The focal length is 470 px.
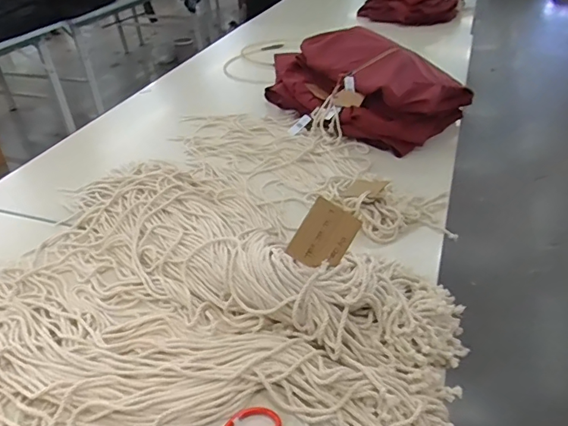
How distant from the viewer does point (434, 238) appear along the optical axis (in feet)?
3.387

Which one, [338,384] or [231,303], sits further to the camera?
[231,303]

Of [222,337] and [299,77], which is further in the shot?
[299,77]

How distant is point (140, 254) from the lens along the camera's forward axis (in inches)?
37.98

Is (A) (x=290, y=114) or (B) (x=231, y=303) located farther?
(A) (x=290, y=114)

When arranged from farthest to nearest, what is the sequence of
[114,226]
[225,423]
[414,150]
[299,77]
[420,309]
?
1. [299,77]
2. [414,150]
3. [114,226]
4. [420,309]
5. [225,423]

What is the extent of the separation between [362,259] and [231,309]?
25.1cm

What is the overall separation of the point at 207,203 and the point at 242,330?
0.401m

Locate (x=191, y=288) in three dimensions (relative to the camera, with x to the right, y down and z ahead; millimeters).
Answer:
(-175, 142, 881)

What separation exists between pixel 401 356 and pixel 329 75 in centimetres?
97.4

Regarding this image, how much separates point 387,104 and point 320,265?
0.706m

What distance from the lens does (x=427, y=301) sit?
794mm

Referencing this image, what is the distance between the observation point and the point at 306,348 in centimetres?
75.3

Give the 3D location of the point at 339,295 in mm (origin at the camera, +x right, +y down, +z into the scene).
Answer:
(88, 130, 741)

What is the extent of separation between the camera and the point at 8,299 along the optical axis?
2.901ft

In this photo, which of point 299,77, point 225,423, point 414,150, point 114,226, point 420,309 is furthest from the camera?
point 299,77

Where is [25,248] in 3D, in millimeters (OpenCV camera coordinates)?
(-580, 81, 1051)

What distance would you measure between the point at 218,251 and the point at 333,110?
66.1 cm

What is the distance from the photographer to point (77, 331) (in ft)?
2.702

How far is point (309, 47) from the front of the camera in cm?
146.4

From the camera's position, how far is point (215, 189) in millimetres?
1189

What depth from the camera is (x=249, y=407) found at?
70.8 centimetres

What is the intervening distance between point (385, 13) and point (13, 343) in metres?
2.326
